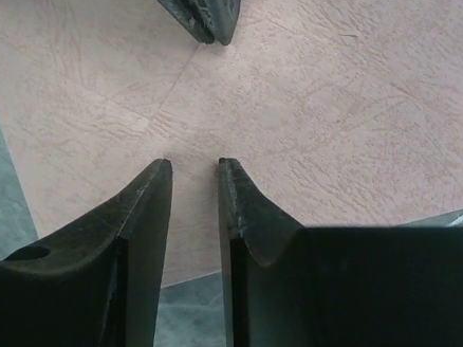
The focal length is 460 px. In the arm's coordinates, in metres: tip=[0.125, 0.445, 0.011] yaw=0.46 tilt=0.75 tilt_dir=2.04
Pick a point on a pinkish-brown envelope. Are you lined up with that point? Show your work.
Pinkish-brown envelope: at (350, 101)
Where the gripper would land if it went straight down: (194, 165)
Gap right in the image ≈ 0.051 m
Gap up in the image ≈ 0.022 m
Image right, in the arm's axes = (cos(yaw), sin(yaw)) = (cos(0.46), sin(0.46)) = (0.896, 0.444)
Image up, in the arm's axes = (-sin(yaw), cos(yaw)) = (-0.444, 0.896)
Move = gap right × image right + gap up × image up = 0.051 × (0.896, 0.444) + 0.022 × (-0.444, 0.896) = (0.036, 0.042) m
New position = tip + move = (0.125, 0.445) + (0.036, 0.042) = (0.161, 0.487) m
Length of the move = √(0.036² + 0.042²) = 0.055 m
Lined up (within 0.02 m)? 0.055 ≥ 0.02, so no
